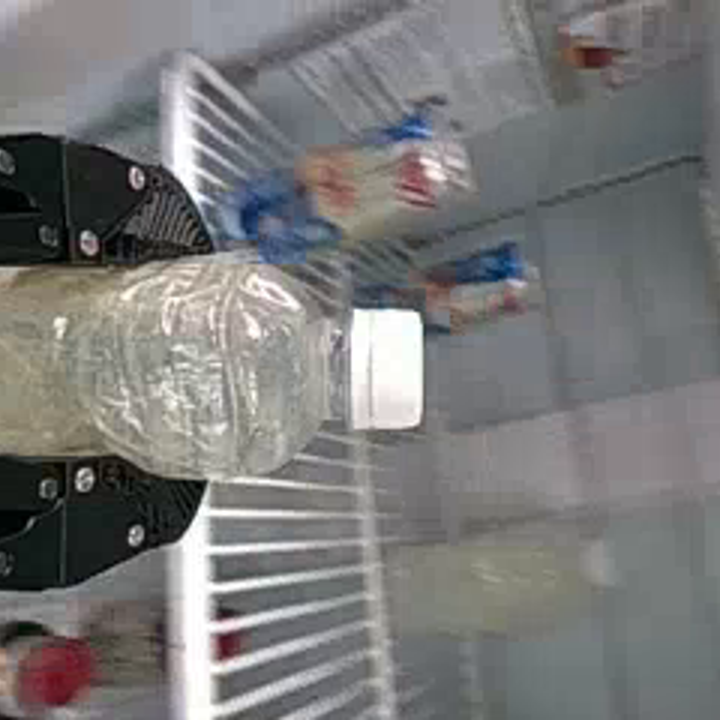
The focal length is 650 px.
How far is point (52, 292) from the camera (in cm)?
13.6
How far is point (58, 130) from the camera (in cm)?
42.0
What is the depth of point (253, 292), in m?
0.147
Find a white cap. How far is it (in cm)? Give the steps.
Pixel: (385, 331)
Edge pixels: (387, 310), (387, 427)
Apparent span = 427 - 310 = 117 px
Actual span ~ 2.9 cm
Distance from the camera = focal length * actual span / apparent span = 650 * 2.9 / 117 = 16.1 cm
